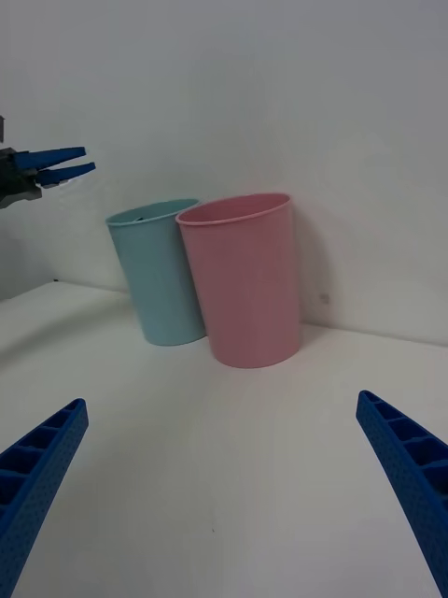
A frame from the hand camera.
(1) How long would a straight line from the spot at pixel (292,263) to the spot at pixel (118,8) be? In meters, please. Answer in JSON.
Solution: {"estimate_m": 0.500}
(2) Estimate the depth separation of the spot at pixel (186,379) relative to the spot at pixel (144,546). In meters, please. Answer in JSON.
Solution: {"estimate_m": 0.220}
(3) In three-dimensional space, how far apart are the spot at pixel (186,379) and the spot at pixel (347,172)? In meters, please. Answer in JSON.
Solution: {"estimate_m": 0.369}
